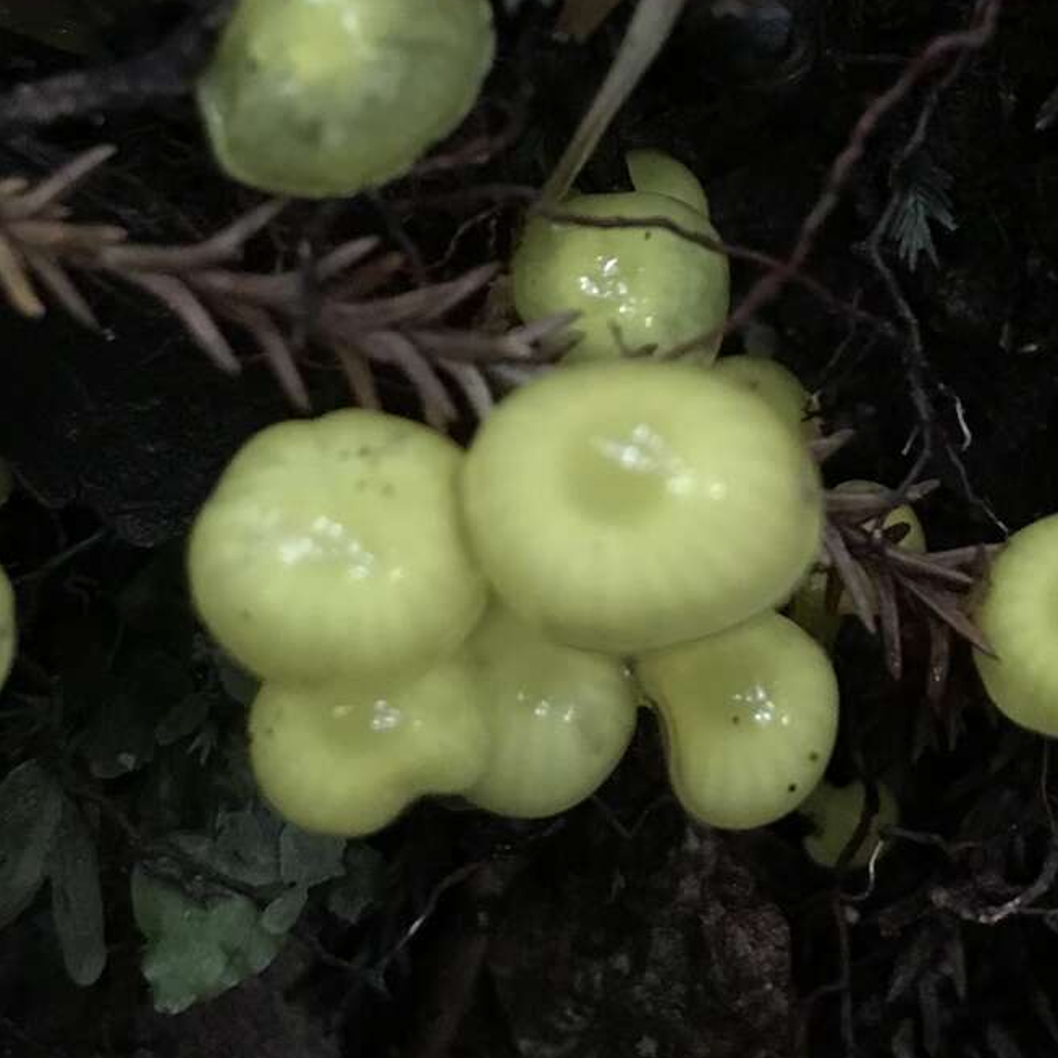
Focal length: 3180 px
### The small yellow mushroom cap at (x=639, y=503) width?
1.6 centimeters

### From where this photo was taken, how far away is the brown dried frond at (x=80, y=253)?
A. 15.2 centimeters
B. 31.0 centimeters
A

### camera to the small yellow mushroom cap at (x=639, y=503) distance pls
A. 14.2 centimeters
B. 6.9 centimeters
A

